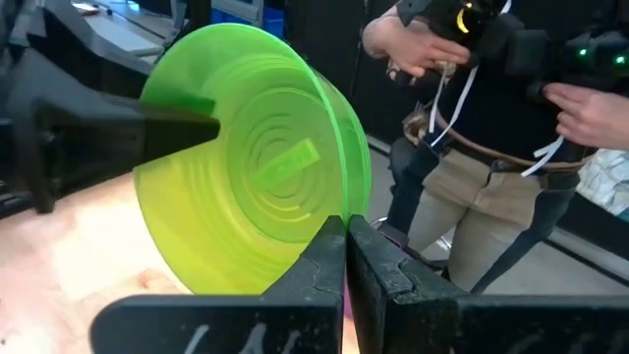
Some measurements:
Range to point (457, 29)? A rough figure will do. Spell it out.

Twenty inches.

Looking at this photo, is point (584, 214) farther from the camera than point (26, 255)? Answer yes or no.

Yes.

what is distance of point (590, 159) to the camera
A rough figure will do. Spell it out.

Twenty-four inches.

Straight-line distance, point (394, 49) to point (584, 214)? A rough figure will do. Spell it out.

Sixty-nine inches.

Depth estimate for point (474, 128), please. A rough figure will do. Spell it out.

Twenty-five inches.

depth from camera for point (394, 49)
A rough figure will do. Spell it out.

Twenty-two inches.

